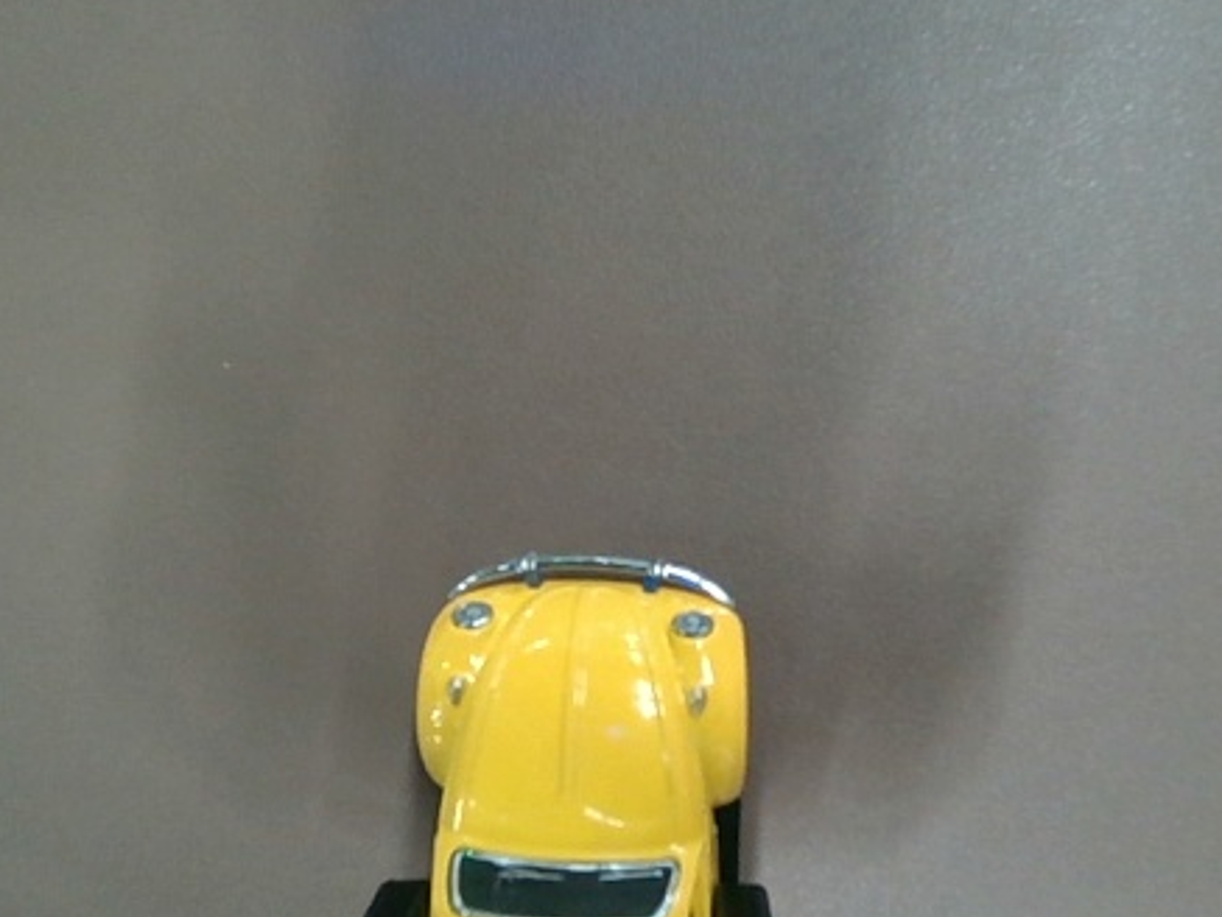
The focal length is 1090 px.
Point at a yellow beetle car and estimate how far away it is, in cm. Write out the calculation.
Location: (583, 680)
Edges: (432, 887), (714, 887)
Size in pixels = 714 - 432 = 282 px
True size ≈ 3.6 cm
Distance = focal length · true size / size in pixels = 1090 · 3.6 / 282 = 13.9 cm
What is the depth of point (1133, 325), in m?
0.162
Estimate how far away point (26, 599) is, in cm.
17.8
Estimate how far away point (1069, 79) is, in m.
0.160
